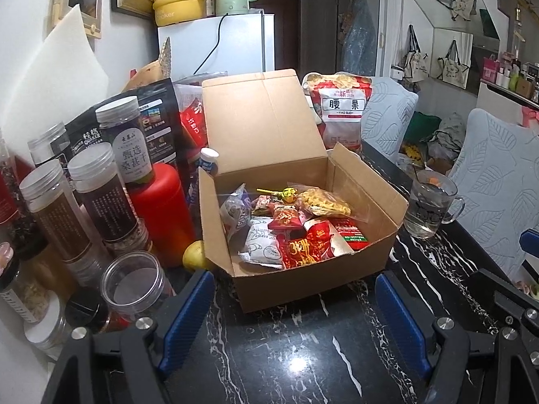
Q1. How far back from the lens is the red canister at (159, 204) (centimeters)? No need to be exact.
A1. 31

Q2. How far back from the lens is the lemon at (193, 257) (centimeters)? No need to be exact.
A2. 34

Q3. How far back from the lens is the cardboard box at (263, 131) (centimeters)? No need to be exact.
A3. 49

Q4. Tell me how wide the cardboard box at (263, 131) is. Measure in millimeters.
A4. 279

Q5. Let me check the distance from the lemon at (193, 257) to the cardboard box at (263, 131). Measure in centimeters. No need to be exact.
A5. 28

